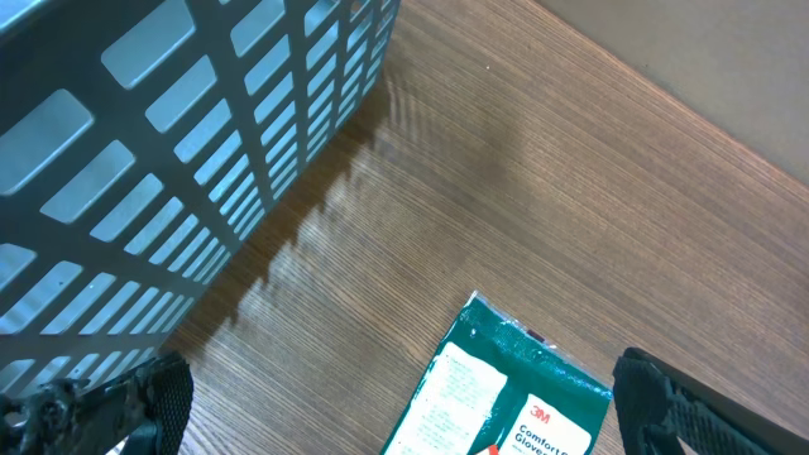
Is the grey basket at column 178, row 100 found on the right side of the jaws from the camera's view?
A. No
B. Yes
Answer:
A
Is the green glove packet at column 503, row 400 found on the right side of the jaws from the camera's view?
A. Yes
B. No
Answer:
A
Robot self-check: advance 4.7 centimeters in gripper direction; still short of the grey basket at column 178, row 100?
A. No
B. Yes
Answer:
B
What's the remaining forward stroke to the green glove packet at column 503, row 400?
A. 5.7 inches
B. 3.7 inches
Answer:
A
